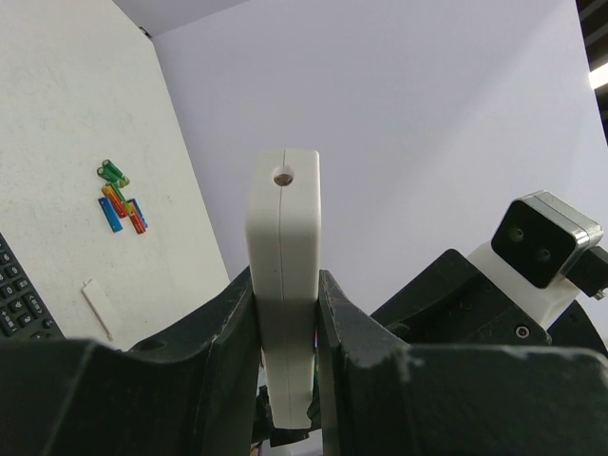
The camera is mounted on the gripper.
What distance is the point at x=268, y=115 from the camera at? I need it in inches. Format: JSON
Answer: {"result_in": 33.4}
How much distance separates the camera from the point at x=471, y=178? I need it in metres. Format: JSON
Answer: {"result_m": 0.822}
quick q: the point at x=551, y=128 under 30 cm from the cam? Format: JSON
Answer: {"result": false}
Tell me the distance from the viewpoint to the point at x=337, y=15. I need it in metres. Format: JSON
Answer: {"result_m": 0.839}
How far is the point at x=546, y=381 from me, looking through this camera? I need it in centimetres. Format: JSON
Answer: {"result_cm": 3.2}
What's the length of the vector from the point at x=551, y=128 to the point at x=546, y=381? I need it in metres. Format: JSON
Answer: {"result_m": 0.972}
